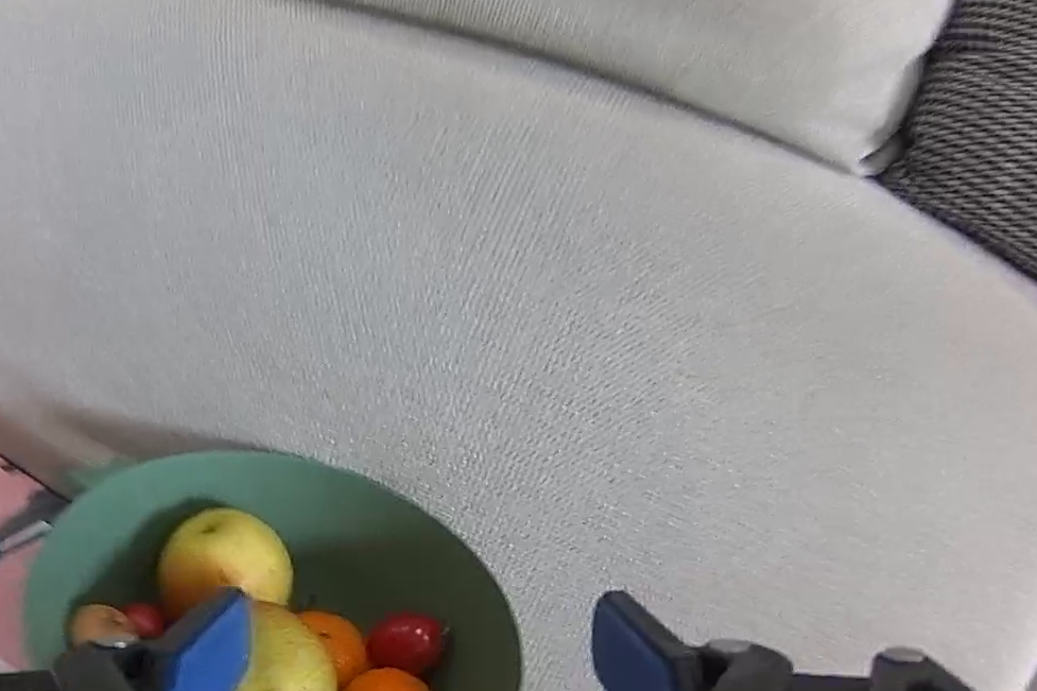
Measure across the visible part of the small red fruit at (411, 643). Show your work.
Real size ≈ 3.5 cm
Endpoints: (368, 633), (444, 652)
Size in the image = √((444 - 368)² + (652 - 633)²) = 78 px
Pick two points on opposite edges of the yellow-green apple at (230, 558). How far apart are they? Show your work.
Real size ≈ 5.9 cm
Endpoints: (157, 566), (289, 553)
Size in the image = √((289 - 157)² + (566 - 553)²) = 133 px
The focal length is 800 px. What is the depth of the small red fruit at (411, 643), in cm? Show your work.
Depth = focal length × real size / size in the image = 800 × 3.5 / 78 = 35.9 cm
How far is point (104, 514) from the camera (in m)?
0.316
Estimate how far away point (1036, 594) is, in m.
0.313
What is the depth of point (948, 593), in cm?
32.2
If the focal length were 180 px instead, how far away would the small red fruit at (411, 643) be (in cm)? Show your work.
Depth = focal length × real size / size in the image = 180 × 3.5 / 78 = 8.1 cm
